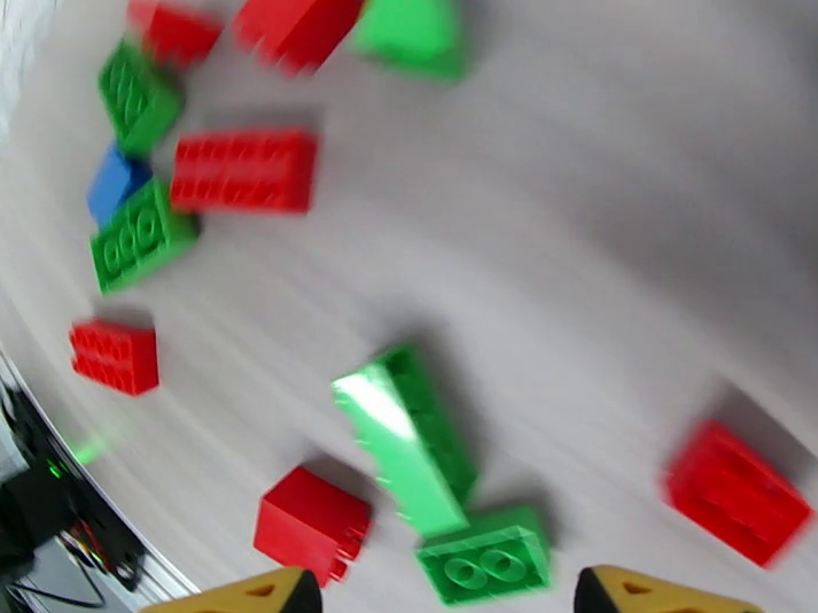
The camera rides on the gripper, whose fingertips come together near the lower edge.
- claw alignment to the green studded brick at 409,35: 2 cm to the left, then 11 cm up
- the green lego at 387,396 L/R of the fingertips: Left
